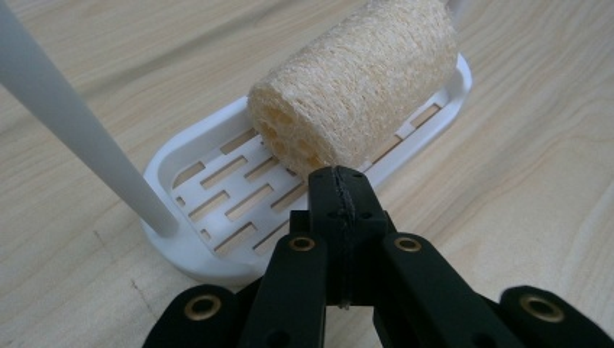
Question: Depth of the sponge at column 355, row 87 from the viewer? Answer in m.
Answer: It's 0.111 m away.

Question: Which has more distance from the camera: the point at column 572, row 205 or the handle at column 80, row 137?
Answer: My answer is the point at column 572, row 205.

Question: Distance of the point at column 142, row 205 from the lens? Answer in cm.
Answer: 8.4 cm.

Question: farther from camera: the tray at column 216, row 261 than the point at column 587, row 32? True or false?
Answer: false

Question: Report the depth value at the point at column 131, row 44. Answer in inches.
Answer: It's about 6.7 in away.

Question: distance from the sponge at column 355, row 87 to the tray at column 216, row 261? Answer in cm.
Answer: Just about 7.6 cm.

